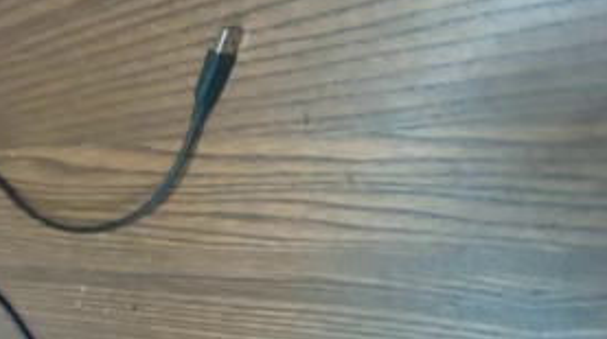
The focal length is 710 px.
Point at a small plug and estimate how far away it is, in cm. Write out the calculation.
Pixel: (220, 57)
Edges: (201, 116), (231, 27)
Size in the image = √((231 − 201)² + (116 − 27)²) = 94 px
Physical size ≈ 4.7 cm
Depth = focal length × physical size ÷ size in the image = 710 × 4.7 ÷ 94 = 35.5 cm
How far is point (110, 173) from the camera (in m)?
0.393
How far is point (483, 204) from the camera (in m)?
0.315
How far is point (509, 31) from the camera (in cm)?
29.6
